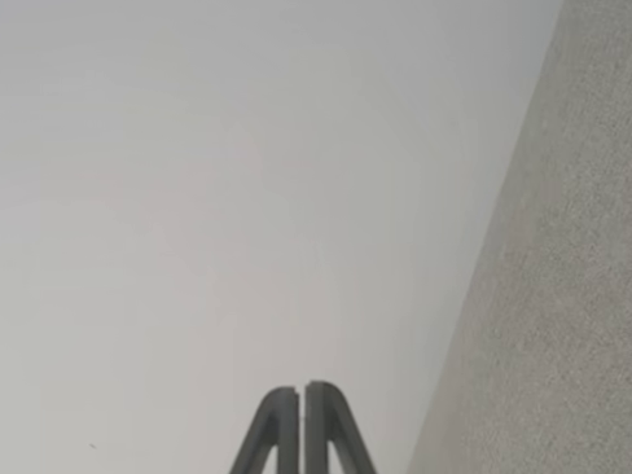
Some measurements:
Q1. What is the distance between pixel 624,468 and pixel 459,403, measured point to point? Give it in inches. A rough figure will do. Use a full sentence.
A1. The distance of pixel 624,468 from pixel 459,403 is about 8 in.

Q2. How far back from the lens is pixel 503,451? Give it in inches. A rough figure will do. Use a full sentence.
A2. Looking through the camera, pixel 503,451 is about 13 in away.

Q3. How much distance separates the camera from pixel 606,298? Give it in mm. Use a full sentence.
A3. Seen from the camera, pixel 606,298 lies at a depth of 254 mm.

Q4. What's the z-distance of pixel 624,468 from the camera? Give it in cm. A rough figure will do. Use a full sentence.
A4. The range from the camera to pixel 624,468 is 23 cm.

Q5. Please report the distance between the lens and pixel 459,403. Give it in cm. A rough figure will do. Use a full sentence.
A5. The distance between the lens and pixel 459,403 is 41 cm.

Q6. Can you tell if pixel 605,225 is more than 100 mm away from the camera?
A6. yes

